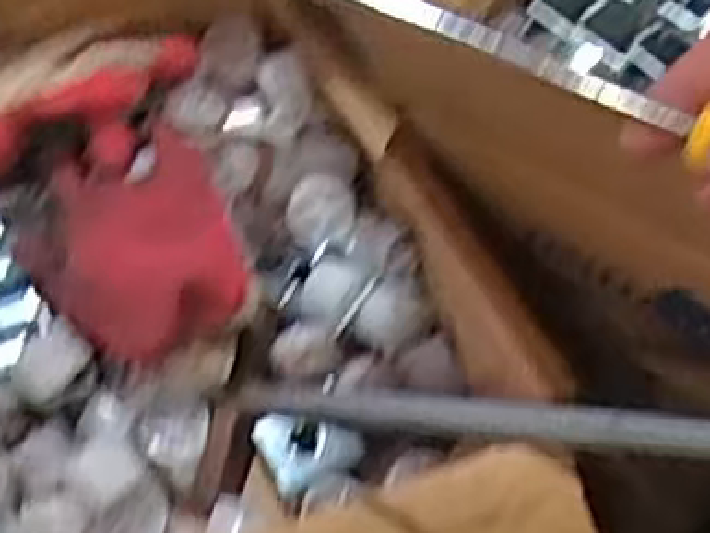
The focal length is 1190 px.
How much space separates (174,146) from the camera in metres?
0.632

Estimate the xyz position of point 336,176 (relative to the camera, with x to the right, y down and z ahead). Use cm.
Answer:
(-1.0, -4.8, 62.9)

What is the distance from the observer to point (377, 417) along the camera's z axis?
0.551m

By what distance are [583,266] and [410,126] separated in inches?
4.21

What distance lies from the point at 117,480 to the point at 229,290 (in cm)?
10.8

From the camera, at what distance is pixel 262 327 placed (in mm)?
601

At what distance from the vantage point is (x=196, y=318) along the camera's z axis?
57.8 cm

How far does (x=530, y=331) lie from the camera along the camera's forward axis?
53.6cm

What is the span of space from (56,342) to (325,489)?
0.497ft

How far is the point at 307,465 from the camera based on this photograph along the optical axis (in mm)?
592

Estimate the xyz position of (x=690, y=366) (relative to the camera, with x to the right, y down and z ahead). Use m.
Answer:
(0.165, 0.049, 0.588)

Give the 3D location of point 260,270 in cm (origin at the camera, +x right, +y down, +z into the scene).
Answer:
(-5.0, 0.2, 62.6)

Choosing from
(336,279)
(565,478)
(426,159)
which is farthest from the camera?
(336,279)

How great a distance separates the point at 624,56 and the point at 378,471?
239 mm

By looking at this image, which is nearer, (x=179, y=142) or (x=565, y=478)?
(x=565, y=478)

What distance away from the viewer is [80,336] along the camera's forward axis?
58.5 cm

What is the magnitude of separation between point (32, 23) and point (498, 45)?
395 mm

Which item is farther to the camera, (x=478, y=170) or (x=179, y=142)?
(x=179, y=142)

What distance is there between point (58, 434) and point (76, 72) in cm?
18.7

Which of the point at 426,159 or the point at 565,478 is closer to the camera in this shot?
the point at 565,478

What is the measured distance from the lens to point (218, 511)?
0.584 m

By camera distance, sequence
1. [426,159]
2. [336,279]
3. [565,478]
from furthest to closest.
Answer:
[336,279] → [426,159] → [565,478]

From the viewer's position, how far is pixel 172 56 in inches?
25.15
